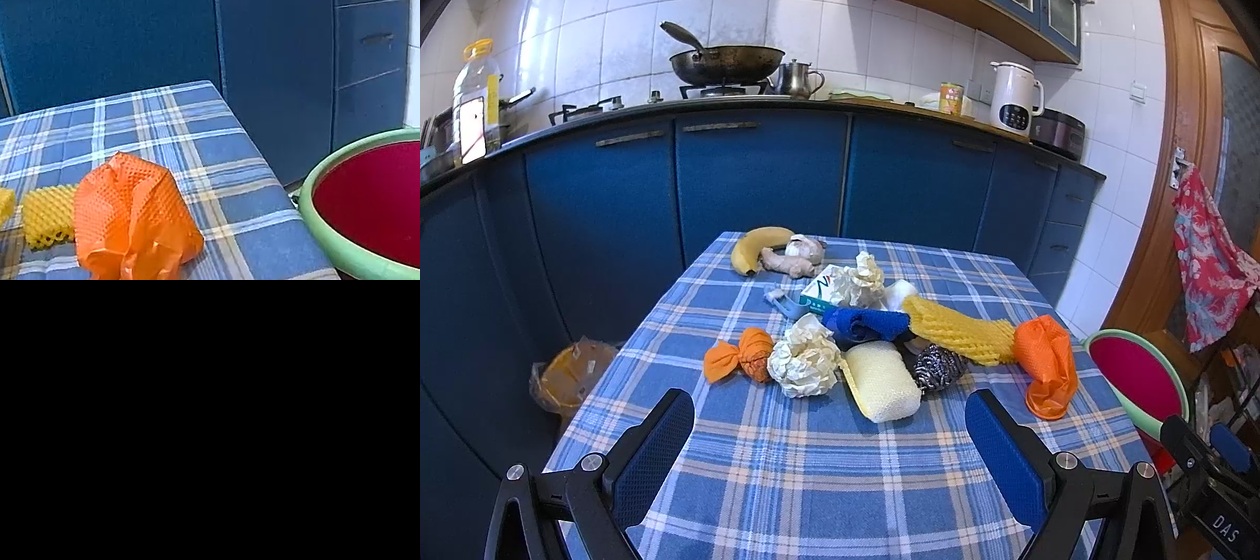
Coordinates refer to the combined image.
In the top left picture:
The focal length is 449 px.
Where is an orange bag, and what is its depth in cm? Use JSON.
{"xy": [133, 231], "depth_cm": 26.2}
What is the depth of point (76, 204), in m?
0.293
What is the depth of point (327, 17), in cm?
110.8
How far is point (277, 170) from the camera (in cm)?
122.5
